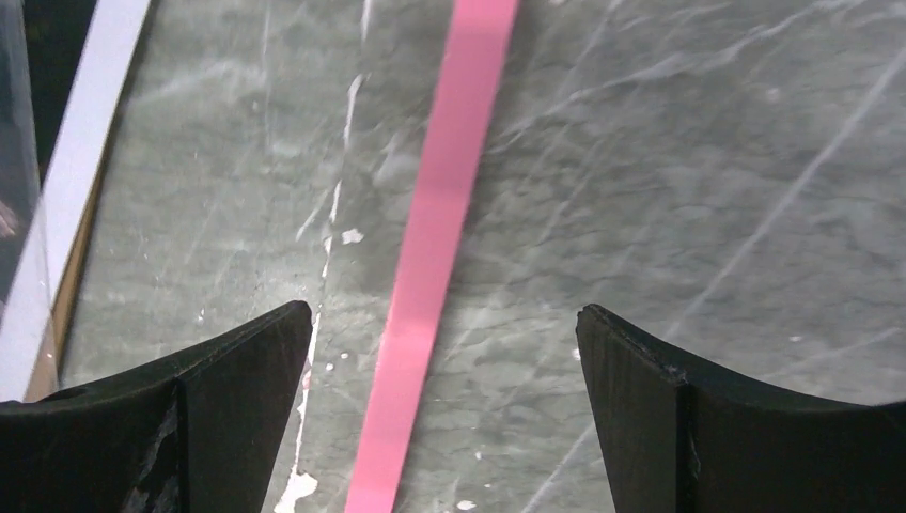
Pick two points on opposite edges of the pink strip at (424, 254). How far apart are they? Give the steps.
Physical size ≈ 2.2 cm
Edge pixels: (402, 249), (453, 261)
Size in pixels = √((453 - 402)² + (261 - 249)²) = 52 px
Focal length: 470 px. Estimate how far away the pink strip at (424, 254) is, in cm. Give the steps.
Distance from the camera = focal length · physical size / size in pixels = 470 · 2.2 / 52 = 19.9 cm
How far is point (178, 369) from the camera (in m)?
0.088
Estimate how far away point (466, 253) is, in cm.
19.5
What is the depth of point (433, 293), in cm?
19.9
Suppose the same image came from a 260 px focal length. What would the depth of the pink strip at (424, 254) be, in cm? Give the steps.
Distance from the camera = focal length · physical size / size in pixels = 260 · 2.2 / 52 = 11.0 cm
